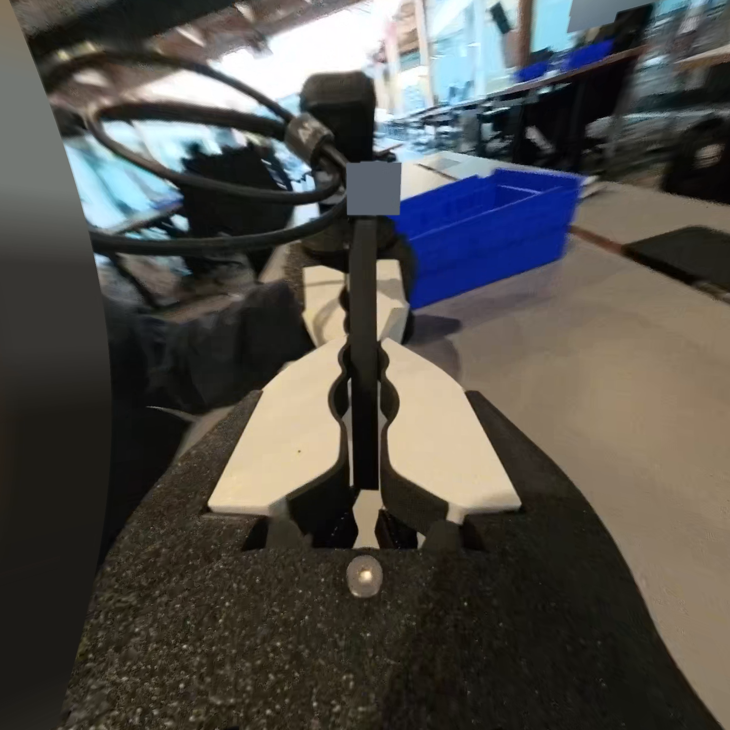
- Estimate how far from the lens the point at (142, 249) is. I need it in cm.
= 9.9
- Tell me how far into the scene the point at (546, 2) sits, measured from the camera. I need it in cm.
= 458.2
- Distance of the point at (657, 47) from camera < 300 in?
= Yes
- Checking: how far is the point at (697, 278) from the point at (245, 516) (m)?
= 0.494
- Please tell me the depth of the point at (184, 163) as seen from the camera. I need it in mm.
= 1183
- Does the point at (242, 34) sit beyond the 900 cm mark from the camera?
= No
